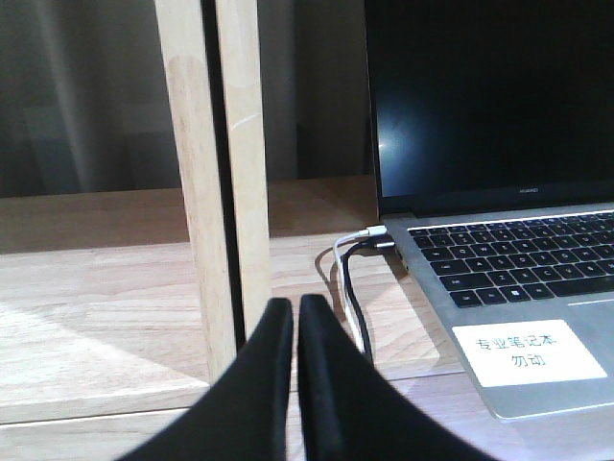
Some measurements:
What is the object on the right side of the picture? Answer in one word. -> Laptop
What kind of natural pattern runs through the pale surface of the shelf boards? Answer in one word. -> Woodgrain
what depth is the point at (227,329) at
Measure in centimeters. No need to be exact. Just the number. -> 28
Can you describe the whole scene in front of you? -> An open grey laptop with a dark screen sits on the right, with a white paper label with Chinese writing stuck below its keyboard. To its left are pale wooden shelf boards and two upright wooden pieces, with cables plugged into the laptop's side. A dark, blurry shape pokes up from the bottom edge of the view.
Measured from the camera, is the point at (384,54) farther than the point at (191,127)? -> yep
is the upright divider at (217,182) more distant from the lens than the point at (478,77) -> nope
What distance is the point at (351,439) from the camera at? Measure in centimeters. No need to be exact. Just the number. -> 6
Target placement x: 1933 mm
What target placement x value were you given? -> The target placement x value is 1933 mm.
